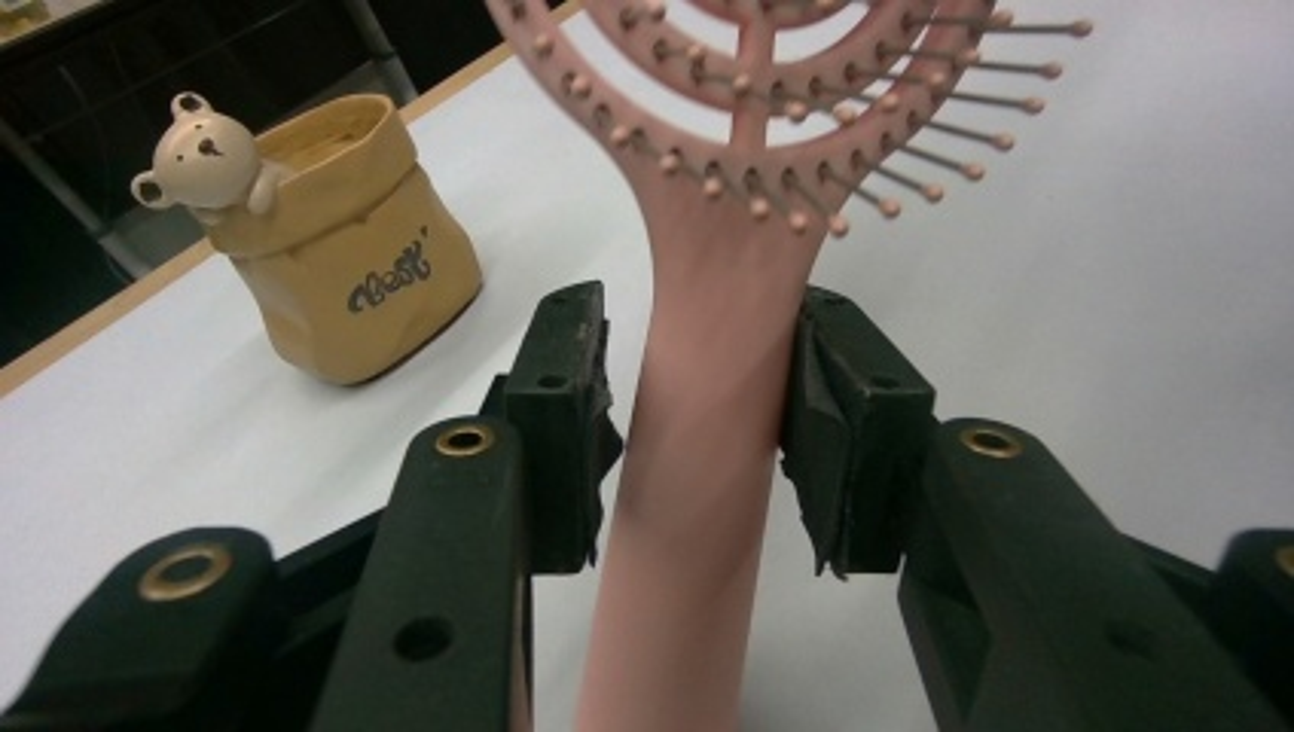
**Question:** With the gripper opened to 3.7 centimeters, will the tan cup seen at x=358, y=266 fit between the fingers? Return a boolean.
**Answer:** false

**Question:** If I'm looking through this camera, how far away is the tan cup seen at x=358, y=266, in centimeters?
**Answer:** 22.4 centimeters

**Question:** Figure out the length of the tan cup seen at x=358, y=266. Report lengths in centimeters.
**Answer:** 9.9 centimeters

